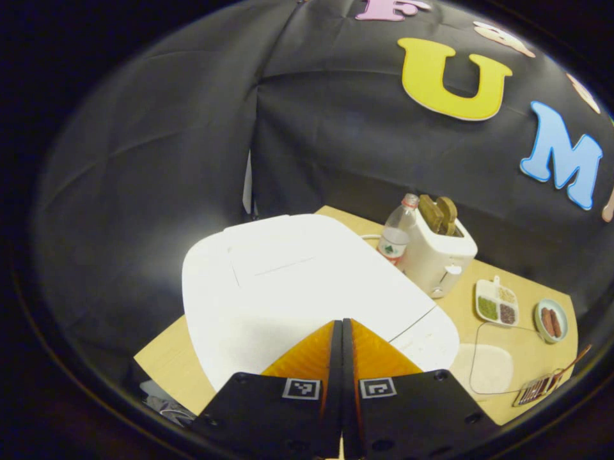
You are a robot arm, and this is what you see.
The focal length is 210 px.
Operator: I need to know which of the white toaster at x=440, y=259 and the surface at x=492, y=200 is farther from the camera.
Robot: The surface at x=492, y=200.
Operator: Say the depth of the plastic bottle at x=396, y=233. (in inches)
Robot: 15.9 inches.
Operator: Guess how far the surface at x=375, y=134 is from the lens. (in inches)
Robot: 20.4 inches.
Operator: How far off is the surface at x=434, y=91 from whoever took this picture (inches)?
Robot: 14.0 inches.
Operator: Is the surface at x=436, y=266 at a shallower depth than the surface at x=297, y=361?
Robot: No.
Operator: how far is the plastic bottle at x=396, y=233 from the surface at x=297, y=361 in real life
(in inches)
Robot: 14.9 inches.
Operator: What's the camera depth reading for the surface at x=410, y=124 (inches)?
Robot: 17.8 inches.
